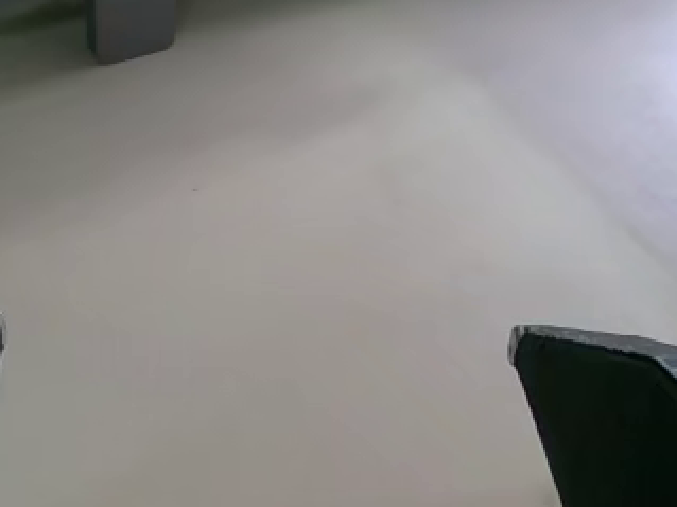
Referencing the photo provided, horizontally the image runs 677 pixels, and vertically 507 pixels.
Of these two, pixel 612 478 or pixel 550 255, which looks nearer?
pixel 612 478

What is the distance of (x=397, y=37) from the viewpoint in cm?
39.5

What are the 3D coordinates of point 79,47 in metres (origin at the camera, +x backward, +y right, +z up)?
(-0.353, -0.111, 0.089)

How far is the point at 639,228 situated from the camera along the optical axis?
1.090ft

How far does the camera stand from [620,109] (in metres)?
0.38

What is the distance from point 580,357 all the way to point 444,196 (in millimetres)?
238

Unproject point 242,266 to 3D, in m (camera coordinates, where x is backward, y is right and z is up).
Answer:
(-0.286, -0.033, -0.004)

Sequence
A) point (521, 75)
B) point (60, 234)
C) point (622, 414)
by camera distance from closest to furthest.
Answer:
point (622, 414) < point (60, 234) < point (521, 75)

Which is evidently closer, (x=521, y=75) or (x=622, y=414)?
(x=622, y=414)

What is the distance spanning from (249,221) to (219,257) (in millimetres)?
21

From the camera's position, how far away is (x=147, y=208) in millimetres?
297

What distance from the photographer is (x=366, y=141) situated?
34.2cm

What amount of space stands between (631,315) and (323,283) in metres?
0.10

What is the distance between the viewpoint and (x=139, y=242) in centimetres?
28.5

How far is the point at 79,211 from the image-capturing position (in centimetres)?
29.0

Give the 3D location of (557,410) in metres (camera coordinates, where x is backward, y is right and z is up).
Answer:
(-0.097, 0.024, -0.018)

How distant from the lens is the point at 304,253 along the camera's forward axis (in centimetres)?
29.5

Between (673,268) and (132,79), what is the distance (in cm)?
21.9

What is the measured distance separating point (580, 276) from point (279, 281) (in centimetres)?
10.7

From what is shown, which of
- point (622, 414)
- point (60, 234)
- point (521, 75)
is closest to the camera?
point (622, 414)

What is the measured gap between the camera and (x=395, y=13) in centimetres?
40.9

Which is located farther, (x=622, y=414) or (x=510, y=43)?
(x=510, y=43)
